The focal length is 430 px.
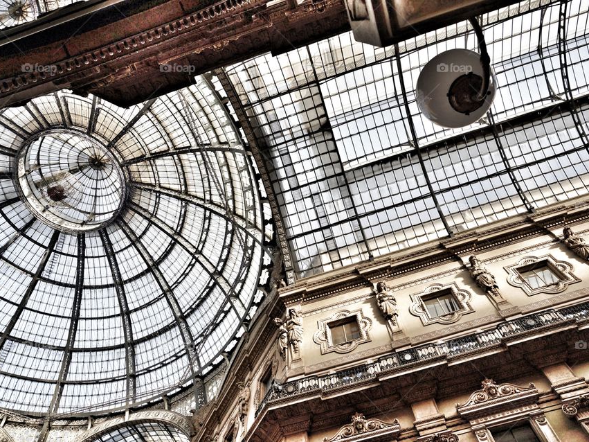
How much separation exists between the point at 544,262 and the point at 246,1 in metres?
14.7

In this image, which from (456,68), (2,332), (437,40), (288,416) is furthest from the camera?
(2,332)

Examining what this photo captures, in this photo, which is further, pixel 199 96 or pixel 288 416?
pixel 199 96

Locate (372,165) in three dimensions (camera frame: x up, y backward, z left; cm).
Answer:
(284, -2221, -405)

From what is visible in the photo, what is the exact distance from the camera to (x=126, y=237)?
29595mm

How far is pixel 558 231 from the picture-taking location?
17.6 m

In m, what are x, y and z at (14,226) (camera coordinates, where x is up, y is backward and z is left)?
(-0.35, -29.00, 18.62)

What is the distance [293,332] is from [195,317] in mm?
12474

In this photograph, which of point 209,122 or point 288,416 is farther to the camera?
point 209,122

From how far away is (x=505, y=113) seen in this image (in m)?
21.3

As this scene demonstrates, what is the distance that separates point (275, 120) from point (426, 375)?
13785 millimetres

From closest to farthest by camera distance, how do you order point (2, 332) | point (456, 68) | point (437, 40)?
point (456, 68) → point (437, 40) → point (2, 332)

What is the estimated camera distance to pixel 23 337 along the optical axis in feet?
97.7

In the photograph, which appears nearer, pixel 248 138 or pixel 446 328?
pixel 446 328

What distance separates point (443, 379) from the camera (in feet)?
42.8

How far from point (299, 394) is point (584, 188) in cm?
1616

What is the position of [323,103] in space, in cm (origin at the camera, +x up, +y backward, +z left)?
(580, -2127, -144)

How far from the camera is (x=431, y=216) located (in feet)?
69.2

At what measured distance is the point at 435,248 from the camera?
61.1ft

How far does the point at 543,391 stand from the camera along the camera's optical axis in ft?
40.2

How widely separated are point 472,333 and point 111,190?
2431 cm

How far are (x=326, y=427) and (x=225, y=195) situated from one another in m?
13.8

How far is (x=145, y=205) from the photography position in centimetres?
2817
